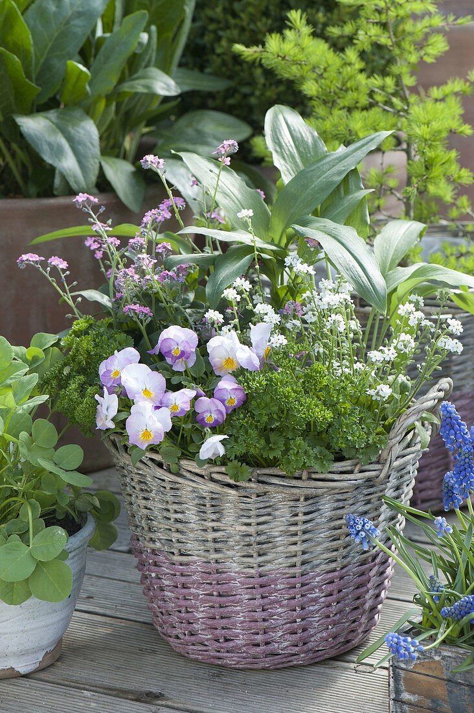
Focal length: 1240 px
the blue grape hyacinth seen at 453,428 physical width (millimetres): 21
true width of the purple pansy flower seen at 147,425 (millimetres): 36
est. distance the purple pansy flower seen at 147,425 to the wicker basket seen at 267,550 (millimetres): 152
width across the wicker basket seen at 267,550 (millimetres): 226
